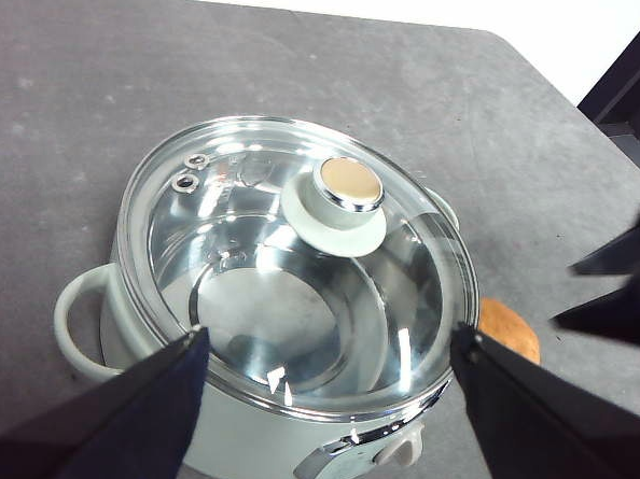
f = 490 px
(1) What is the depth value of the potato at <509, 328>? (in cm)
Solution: The potato at <509, 328> sits about 44.4 cm away.
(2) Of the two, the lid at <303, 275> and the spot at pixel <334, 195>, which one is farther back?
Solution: I think the lid at <303, 275>.
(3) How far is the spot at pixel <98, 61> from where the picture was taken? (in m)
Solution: 0.580 m.
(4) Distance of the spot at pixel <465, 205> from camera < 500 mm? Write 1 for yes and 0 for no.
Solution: 0
